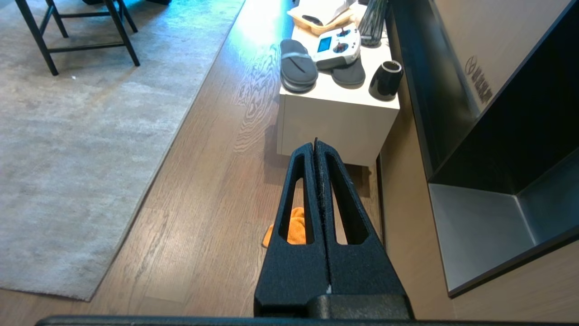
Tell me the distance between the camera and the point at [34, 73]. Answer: 149.9 centimetres from the camera.
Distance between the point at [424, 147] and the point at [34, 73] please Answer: Close to 187.8 centimetres.
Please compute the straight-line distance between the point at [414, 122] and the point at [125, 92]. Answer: Best guess: 135.0 centimetres.
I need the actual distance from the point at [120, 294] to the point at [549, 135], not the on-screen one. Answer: My estimate is 122.0 centimetres.
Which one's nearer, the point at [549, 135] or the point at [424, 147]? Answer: The point at [549, 135].
